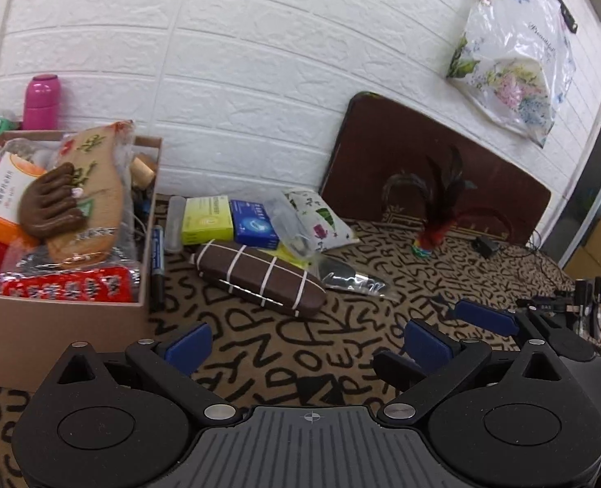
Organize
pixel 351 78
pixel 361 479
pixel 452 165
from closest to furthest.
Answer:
pixel 361 479
pixel 351 78
pixel 452 165

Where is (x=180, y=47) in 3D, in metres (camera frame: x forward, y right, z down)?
(0.361, -0.180, -0.292)

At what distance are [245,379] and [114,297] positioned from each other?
143mm

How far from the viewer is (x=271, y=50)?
405mm

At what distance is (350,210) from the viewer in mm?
606

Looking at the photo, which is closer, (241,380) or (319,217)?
(241,380)

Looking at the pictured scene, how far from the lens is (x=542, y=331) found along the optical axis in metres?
0.164

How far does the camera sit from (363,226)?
587mm

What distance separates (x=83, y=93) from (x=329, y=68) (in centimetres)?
40.2

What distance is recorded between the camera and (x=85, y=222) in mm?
173

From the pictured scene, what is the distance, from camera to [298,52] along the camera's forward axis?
41.7 centimetres

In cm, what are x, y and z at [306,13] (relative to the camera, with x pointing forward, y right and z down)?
(37.8, 0.6, -36.1)

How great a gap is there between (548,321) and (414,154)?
46.5 cm

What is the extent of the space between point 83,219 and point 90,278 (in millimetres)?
46

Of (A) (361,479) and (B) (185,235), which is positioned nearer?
(A) (361,479)

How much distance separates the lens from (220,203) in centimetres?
43.8

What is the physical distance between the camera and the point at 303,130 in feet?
1.653

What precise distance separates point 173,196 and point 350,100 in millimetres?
341

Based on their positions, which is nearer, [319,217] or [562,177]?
[319,217]

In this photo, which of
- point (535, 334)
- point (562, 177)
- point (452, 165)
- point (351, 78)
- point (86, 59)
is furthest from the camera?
point (562, 177)

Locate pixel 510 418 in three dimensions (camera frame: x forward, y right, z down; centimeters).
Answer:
(4.7, 4.5, 3.8)

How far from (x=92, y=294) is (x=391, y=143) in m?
0.539

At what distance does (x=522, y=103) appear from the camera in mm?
532
